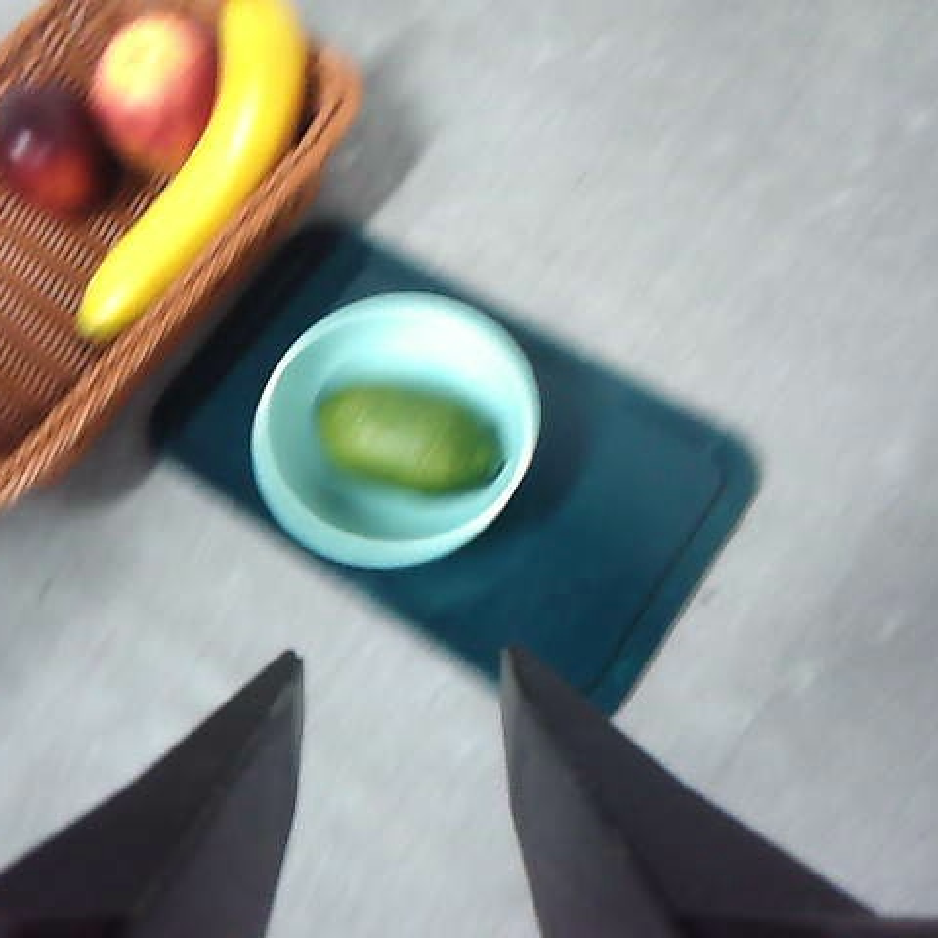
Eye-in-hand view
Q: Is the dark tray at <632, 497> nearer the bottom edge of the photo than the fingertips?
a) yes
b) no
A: b
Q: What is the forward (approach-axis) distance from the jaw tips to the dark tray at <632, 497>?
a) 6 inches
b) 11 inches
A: b
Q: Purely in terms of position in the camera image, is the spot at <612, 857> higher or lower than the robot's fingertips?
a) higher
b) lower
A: b
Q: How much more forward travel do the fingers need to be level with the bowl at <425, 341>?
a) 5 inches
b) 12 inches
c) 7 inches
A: b
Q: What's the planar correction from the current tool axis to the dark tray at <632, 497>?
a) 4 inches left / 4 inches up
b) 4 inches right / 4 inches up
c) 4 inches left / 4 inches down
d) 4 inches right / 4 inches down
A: d
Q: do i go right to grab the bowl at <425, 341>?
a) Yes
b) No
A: a
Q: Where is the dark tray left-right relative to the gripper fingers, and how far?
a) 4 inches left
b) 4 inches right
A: b
